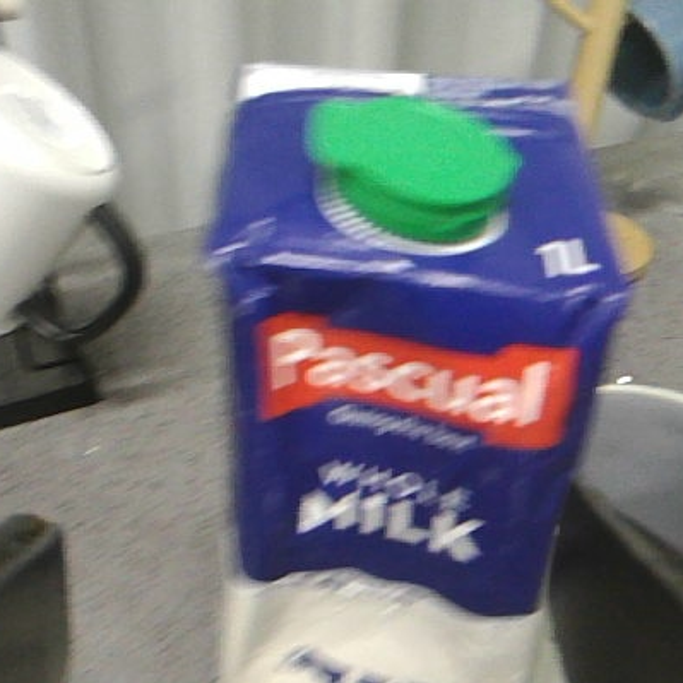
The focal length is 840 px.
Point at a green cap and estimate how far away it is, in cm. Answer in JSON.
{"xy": [425, 170], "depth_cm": 12.4}
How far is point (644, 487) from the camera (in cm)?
26.7
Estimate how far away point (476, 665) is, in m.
0.164
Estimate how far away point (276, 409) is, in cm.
13.5
